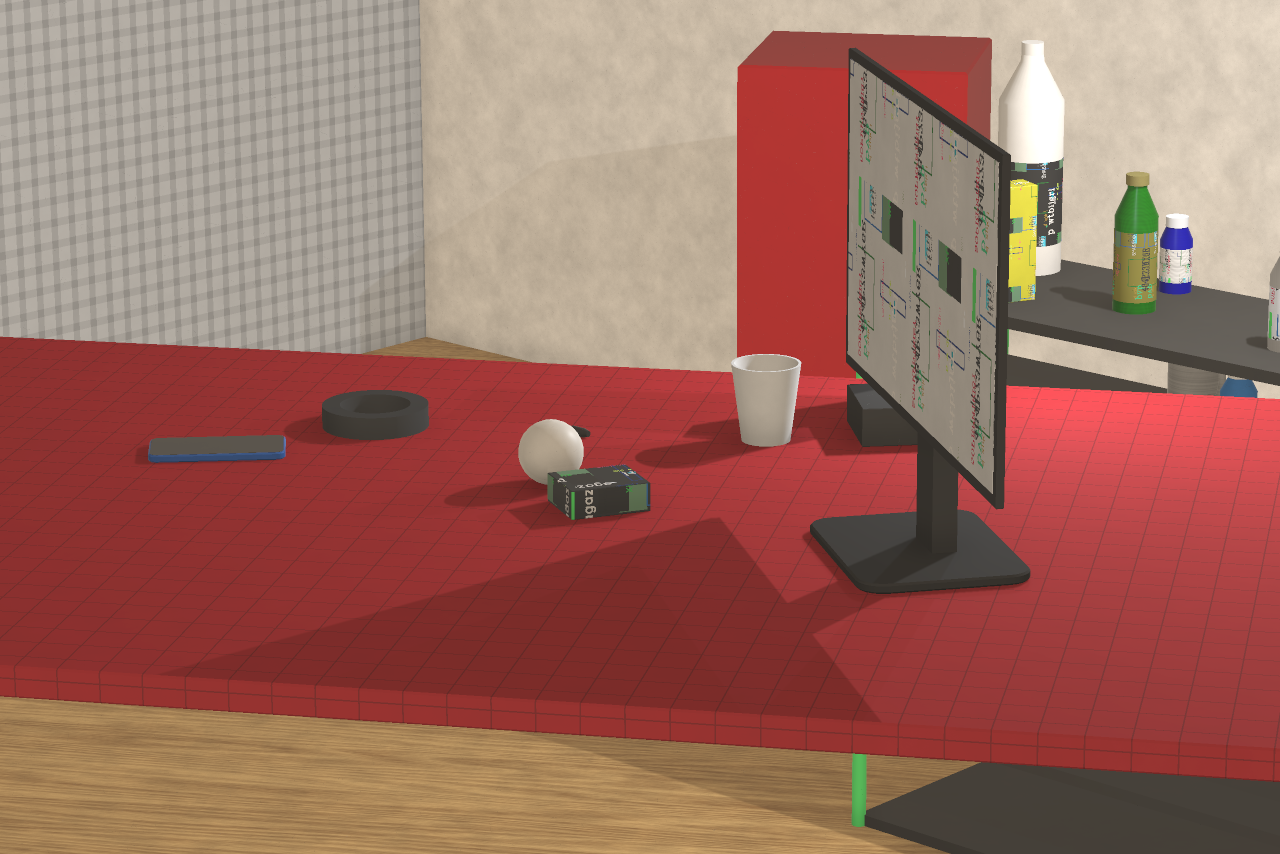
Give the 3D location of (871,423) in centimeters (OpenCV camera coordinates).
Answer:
(24.3, -0.4, 427.9)

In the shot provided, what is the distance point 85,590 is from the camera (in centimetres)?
383.3

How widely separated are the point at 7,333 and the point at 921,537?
3.797 m

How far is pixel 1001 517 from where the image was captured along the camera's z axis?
13.262ft

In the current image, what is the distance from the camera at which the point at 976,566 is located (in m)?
3.858

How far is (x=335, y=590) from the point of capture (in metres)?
3.829

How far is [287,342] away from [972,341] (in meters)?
4.393

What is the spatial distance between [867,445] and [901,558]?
417mm

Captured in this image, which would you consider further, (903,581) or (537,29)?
(537,29)

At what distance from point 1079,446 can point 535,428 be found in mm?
587

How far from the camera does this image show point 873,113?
13.019ft

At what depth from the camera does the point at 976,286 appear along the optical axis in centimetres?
365.8

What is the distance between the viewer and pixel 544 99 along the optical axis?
7872 millimetres

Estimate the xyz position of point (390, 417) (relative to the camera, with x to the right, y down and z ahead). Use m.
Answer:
(-0.264, -0.010, 4.318)

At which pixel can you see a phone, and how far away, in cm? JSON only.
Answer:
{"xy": [217, 448], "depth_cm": 426.4}

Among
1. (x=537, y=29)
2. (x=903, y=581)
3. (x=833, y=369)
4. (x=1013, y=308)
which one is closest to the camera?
(x=903, y=581)

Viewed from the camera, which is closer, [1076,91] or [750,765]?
[750,765]

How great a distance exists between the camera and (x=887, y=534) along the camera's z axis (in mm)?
3957

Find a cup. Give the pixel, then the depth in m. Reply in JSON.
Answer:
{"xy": [766, 397], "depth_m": 4.268}
